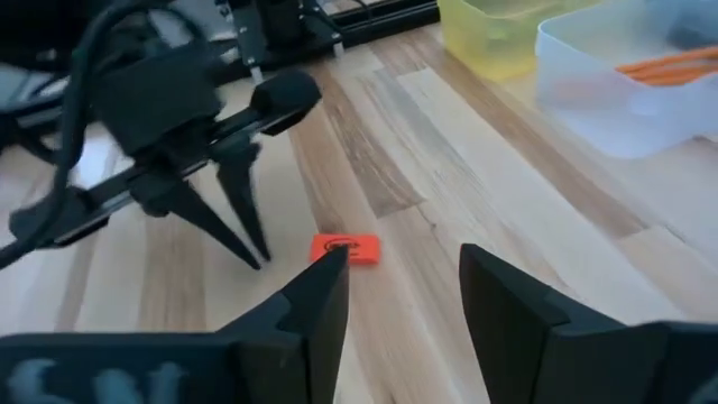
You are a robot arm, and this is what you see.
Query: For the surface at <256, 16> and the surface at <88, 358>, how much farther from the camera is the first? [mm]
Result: 481
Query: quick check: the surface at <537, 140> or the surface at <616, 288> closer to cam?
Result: surface at <616, 288>
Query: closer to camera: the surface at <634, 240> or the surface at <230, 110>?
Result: surface at <634, 240>
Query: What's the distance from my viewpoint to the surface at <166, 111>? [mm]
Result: 173
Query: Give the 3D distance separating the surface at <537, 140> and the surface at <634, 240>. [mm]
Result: 111
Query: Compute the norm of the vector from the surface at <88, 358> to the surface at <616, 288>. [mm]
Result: 253
